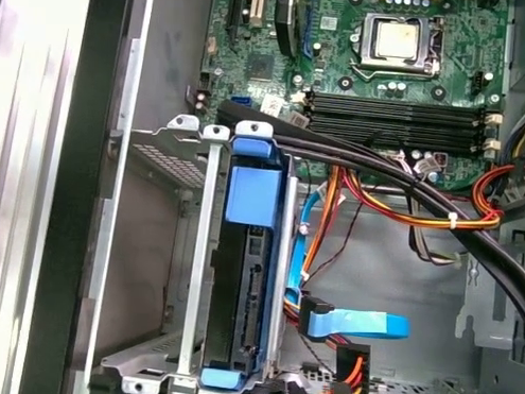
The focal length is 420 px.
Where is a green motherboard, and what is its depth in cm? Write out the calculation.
Position in the image: (246, 68)
Opposite edges: (206, 47), (505, 47)
Span in the image = 505 - 206 = 299 px
Physical span ≈ 24.6 cm
Distance = focal length * physical span / span in the image = 420 * 24.6 / 299 = 34.6 cm
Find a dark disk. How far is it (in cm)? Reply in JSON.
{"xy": [345, 82], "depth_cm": 34.2}
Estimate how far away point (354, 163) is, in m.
0.271
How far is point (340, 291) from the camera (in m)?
0.342
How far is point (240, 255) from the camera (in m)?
0.196
